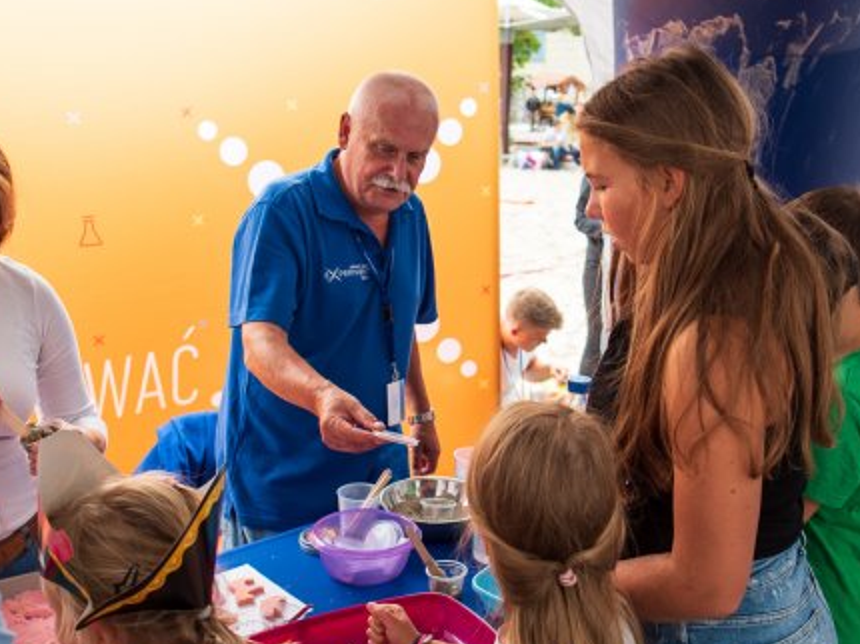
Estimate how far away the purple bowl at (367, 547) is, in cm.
223.8
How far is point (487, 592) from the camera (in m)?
2.119
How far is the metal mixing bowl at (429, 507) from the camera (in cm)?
252.9
